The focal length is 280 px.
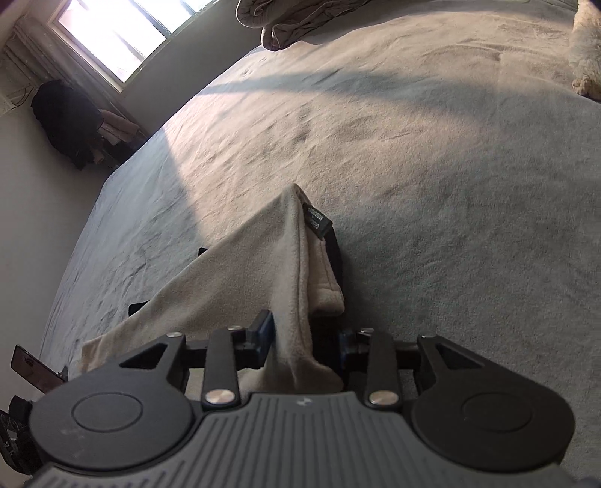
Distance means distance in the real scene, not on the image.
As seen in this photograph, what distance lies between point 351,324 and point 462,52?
335 mm

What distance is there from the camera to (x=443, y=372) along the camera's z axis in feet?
0.206

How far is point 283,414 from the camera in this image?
53 mm

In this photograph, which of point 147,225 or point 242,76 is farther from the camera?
point 242,76

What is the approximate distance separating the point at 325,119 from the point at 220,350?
303 millimetres

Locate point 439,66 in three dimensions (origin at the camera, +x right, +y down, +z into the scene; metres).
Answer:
(0.160, -0.213, 0.246)

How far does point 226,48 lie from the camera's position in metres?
1.847

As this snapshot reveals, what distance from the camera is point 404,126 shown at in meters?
0.228

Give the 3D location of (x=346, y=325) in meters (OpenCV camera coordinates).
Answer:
(0.027, 0.046, 0.163)

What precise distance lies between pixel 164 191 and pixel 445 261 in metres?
0.555

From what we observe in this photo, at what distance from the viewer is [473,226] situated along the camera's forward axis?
0.481 feet

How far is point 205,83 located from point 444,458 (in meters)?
2.636

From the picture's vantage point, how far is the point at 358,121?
272 millimetres

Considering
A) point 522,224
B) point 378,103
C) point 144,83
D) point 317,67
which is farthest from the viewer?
point 144,83

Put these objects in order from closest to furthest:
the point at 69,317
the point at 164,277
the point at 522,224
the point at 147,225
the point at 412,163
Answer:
the point at 522,224, the point at 412,163, the point at 164,277, the point at 147,225, the point at 69,317

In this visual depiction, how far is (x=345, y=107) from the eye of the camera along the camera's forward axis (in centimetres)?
30.2

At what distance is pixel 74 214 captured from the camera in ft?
5.714

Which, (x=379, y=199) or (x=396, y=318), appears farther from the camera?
(x=379, y=199)

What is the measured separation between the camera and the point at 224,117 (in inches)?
23.02

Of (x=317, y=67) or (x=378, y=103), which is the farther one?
(x=317, y=67)

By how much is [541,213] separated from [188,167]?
0.568m

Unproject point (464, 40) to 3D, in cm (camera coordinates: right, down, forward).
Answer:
(21.2, -27.2, 24.1)

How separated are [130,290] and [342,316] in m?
0.371
